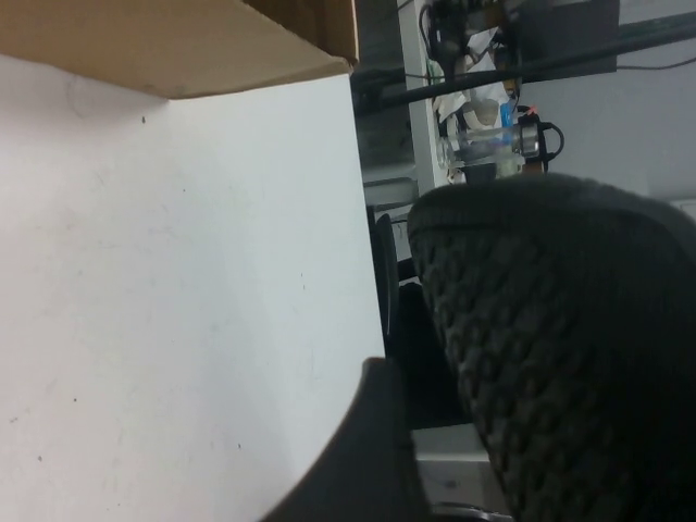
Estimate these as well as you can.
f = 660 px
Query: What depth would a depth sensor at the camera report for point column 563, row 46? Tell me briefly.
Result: From the lens, point column 563, row 46 is about 220.5 centimetres away.
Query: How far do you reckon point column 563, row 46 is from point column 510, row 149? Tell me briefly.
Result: The straight-line distance between point column 563, row 46 and point column 510, row 149 is 85.7 centimetres.
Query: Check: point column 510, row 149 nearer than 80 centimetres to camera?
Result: no
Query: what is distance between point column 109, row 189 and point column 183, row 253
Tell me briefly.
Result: From point column 109, row 189 to point column 183, row 253 it is 7.5 centimetres.
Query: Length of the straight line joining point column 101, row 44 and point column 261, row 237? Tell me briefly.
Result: distance from point column 101, row 44 to point column 261, row 237 is roughly 25.9 centimetres
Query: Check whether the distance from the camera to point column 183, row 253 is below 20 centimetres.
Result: no
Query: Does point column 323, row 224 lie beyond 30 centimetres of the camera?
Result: yes
